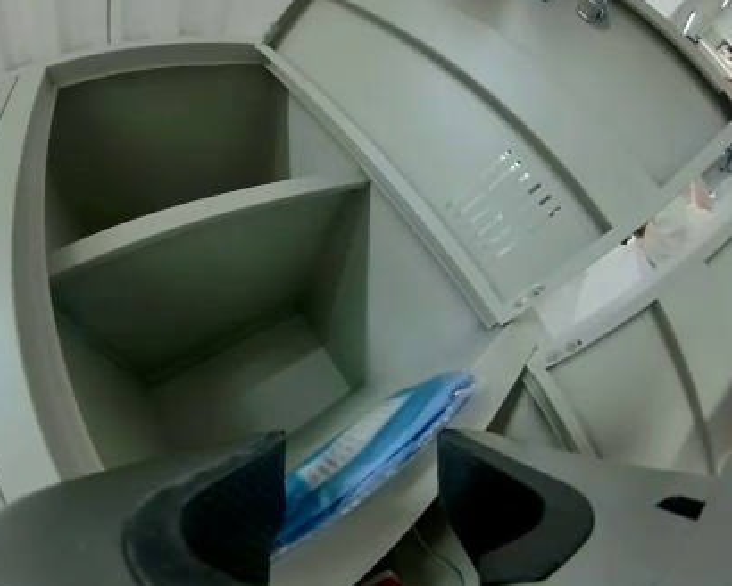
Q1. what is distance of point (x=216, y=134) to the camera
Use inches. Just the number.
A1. 12.8

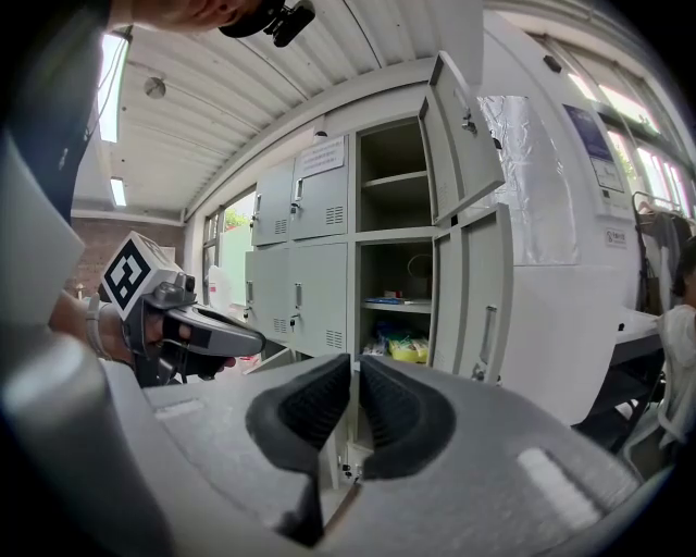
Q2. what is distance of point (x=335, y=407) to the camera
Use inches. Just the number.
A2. 3.5

